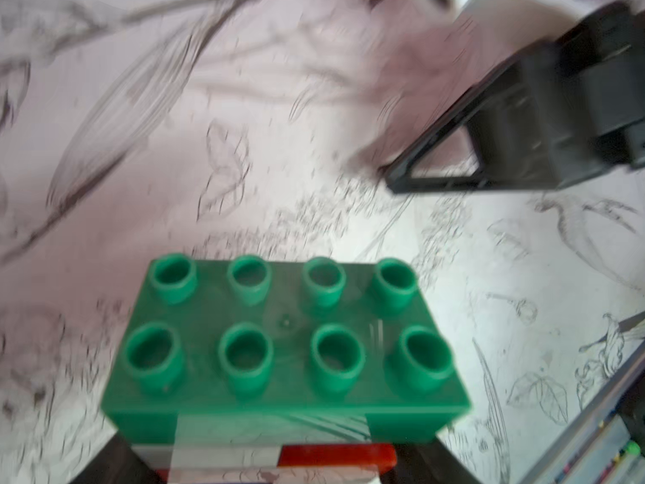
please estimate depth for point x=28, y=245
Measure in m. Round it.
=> Seen from the camera, point x=28, y=245 lies at a depth of 0.14 m.
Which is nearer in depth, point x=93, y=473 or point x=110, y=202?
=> When point x=93, y=473 and point x=110, y=202 are compared by distance to the camera, the closer is point x=93, y=473.
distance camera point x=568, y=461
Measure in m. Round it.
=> In camera coordinates, point x=568, y=461 has a depth of 0.28 m.
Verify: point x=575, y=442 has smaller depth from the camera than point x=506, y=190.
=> No.
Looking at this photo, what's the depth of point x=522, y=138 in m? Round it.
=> The distance from the camera to point x=522, y=138 is 0.16 m.
